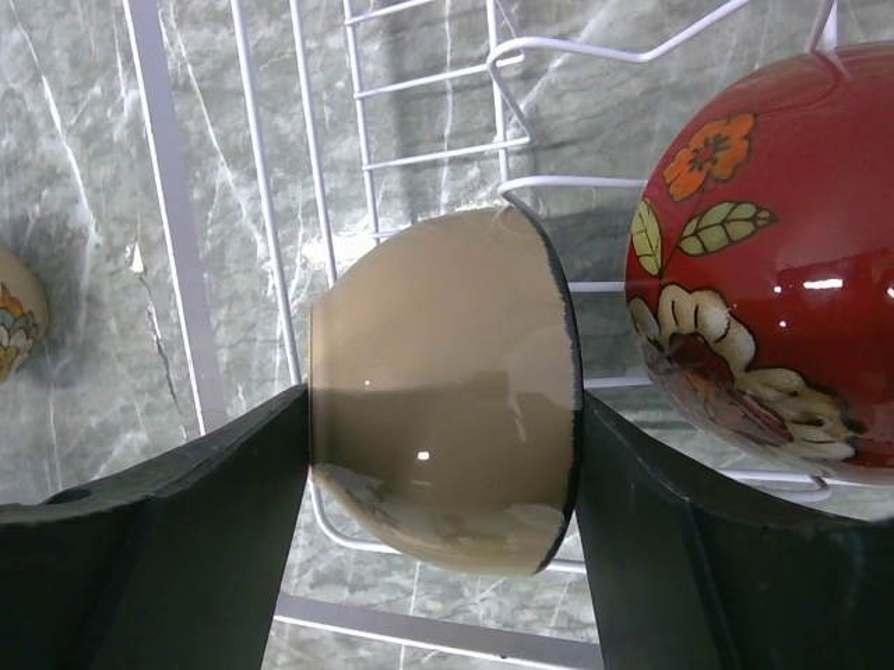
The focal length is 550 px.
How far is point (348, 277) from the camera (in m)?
0.147
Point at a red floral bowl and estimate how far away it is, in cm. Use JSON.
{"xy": [763, 251], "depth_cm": 11.3}
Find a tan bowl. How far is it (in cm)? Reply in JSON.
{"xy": [435, 349], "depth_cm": 12.8}
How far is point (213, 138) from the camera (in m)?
0.289
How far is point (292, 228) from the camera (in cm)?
28.2
